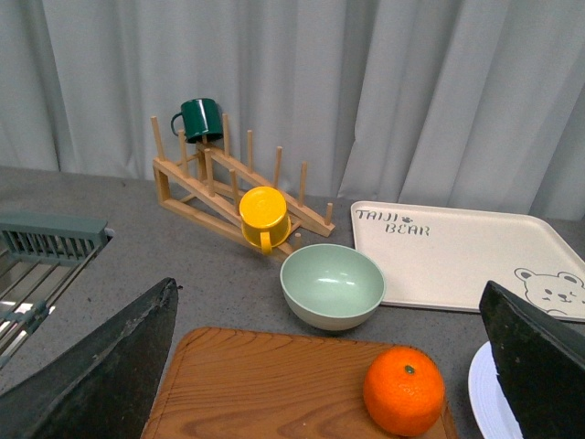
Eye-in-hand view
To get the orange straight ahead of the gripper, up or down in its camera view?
down
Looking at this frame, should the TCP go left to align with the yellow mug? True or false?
True
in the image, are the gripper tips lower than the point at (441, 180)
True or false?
True
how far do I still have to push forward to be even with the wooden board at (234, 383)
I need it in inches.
6.8
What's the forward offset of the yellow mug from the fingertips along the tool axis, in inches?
15.0
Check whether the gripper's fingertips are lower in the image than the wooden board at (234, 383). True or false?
False
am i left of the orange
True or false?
True
